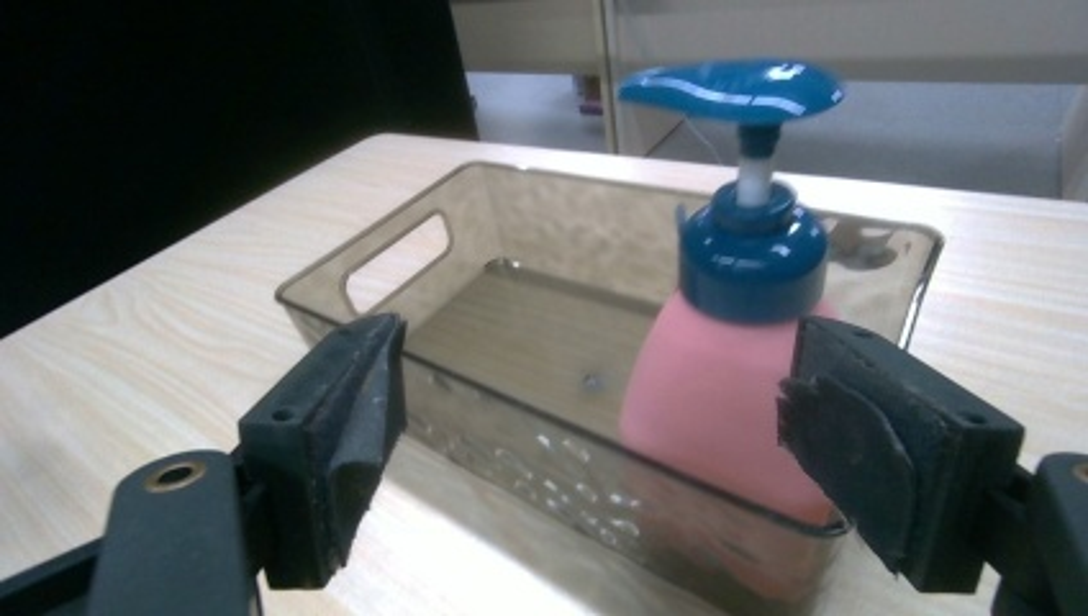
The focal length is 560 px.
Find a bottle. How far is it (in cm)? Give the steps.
Pixel: (714, 355)
Endpoints: (722, 489), (733, 63)
Span in pixels = sqrt((733 - 722)^2 + (489 - 63)^2) = 426 px
Real span: about 11.0 cm
Distance = focal length * real span / span in pixels = 560 * 11.0 / 426 = 14.5 cm
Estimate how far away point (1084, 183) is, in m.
1.229
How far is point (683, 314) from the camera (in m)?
0.153
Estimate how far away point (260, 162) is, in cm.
115.9
